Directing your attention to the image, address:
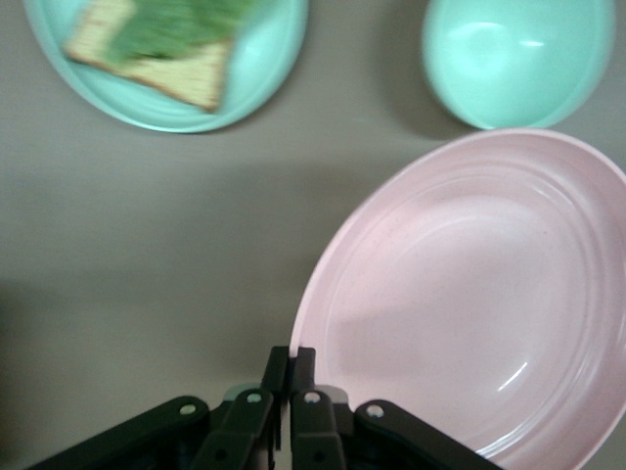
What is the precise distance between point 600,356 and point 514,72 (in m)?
0.24

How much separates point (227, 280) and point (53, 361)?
0.616 ft

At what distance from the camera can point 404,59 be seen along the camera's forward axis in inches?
12.68

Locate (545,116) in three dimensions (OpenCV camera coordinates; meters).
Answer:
(0.186, -0.100, 0.305)

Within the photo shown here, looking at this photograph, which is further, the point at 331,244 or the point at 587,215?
the point at 587,215

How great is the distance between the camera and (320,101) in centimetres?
32.5

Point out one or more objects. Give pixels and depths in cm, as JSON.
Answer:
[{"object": "pink plate", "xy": [479, 305], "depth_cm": 17.0}, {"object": "pale green bowl", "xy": [518, 54], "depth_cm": 31.6}, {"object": "leaf", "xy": [167, 54], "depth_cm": 28.4}]

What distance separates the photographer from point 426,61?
0.960ft

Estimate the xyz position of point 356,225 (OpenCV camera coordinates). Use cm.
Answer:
(1.5, -0.5, 13.9)

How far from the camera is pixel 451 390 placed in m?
0.18

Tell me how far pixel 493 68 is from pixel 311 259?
229mm

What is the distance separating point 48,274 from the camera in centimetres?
34.3

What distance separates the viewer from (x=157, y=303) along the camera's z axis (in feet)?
1.17

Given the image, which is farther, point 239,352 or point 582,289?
point 239,352

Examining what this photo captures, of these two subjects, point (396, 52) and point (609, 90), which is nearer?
point (396, 52)

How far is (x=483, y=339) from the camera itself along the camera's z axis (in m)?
0.17

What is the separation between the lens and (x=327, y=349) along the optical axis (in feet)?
0.53

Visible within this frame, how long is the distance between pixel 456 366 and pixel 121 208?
0.30m
